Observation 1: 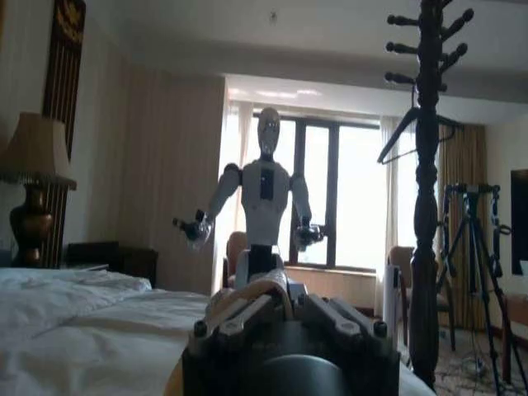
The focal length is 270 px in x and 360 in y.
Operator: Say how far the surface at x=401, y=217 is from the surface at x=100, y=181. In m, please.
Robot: 4.16
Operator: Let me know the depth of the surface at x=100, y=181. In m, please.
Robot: 2.78
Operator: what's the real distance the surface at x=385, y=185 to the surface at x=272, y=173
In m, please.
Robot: 3.26
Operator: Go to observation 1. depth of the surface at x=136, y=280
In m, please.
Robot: 1.29
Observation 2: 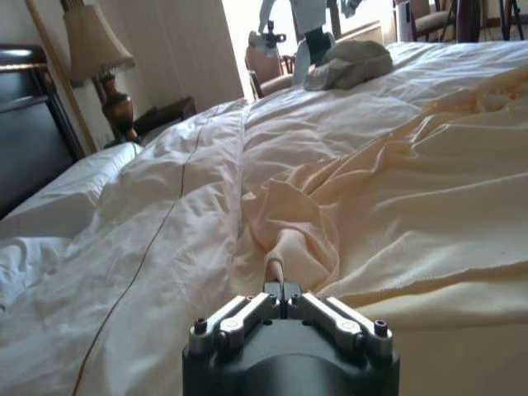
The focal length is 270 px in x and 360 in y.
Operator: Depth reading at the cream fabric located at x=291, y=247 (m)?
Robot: 0.41
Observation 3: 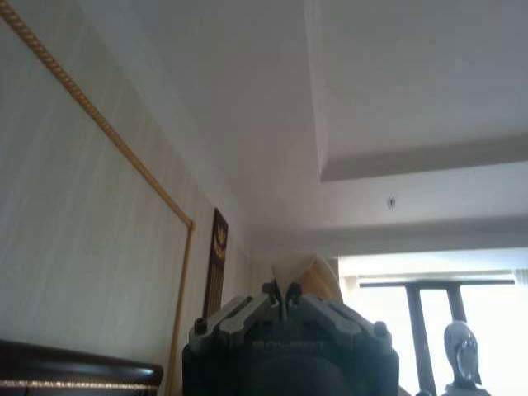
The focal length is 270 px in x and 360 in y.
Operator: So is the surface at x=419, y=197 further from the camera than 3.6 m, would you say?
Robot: No
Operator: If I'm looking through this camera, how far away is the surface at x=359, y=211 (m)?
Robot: 2.98
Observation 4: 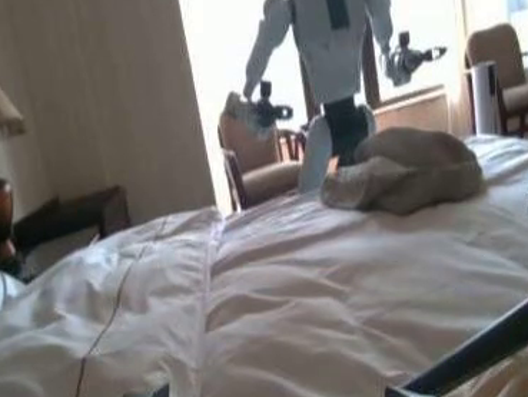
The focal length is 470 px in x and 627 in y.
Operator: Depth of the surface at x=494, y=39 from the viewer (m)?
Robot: 4.19
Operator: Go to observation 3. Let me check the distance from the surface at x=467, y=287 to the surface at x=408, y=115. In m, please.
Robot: 3.08
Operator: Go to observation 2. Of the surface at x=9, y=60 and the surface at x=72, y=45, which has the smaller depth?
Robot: surface at x=9, y=60
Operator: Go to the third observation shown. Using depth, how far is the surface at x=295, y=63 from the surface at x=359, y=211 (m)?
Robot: 1.70
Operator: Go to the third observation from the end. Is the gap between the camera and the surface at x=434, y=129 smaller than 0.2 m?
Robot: No
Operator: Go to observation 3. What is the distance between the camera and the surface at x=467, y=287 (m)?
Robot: 4.03
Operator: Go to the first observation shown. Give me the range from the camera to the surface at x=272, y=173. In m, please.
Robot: 1.60
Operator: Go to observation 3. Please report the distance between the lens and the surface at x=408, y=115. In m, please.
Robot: 2.12
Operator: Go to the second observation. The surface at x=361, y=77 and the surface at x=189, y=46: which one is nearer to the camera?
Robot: surface at x=361, y=77
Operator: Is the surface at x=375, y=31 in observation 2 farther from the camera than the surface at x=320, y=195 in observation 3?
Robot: Yes
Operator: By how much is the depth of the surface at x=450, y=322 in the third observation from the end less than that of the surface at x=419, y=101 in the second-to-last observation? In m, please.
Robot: 1.72
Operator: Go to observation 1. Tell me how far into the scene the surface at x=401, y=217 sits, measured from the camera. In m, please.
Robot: 4.22
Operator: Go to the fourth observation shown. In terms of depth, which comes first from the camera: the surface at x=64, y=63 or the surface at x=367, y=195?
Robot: surface at x=367, y=195
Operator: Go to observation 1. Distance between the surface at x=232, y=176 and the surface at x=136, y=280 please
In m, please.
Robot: 0.66
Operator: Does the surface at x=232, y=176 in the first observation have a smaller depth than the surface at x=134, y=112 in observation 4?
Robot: Yes
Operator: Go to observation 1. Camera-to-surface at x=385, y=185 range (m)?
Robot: 4.27
